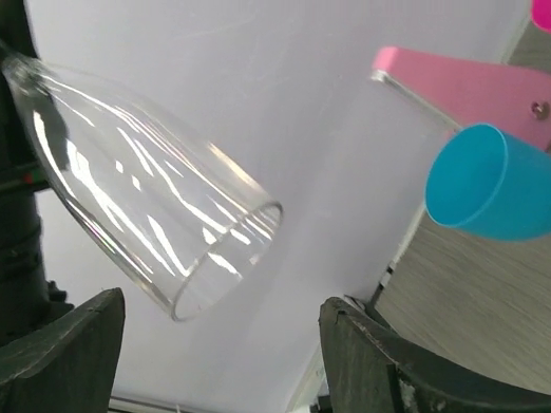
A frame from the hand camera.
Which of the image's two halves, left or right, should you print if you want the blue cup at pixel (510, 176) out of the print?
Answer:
left
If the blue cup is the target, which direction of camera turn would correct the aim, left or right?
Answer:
right
